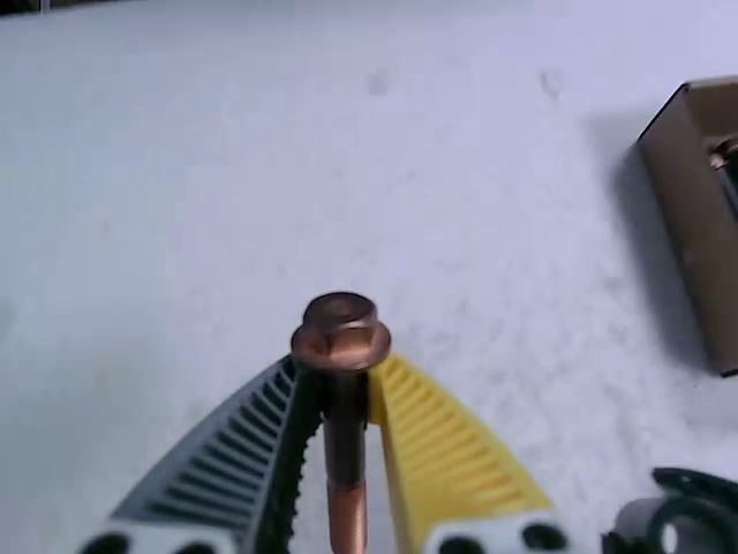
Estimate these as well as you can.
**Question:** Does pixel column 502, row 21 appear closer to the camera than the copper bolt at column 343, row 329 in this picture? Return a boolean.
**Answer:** false

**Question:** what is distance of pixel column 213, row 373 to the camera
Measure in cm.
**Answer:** 27.3

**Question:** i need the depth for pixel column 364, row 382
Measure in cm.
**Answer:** 11.3

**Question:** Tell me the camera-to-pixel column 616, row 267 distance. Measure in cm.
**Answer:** 29.6

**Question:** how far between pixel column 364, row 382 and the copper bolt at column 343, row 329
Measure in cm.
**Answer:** 1.3

